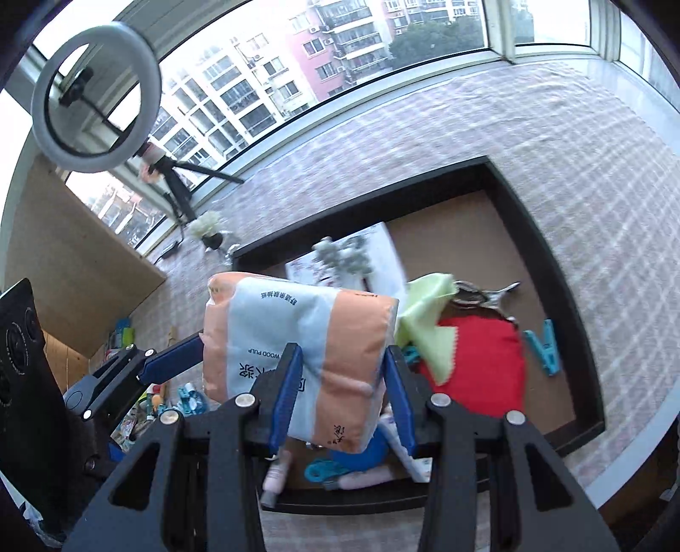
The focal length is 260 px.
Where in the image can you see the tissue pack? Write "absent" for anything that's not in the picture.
279,322
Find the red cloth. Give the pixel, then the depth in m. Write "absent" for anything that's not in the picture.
480,361, 0.189 meters
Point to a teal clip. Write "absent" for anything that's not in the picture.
546,346
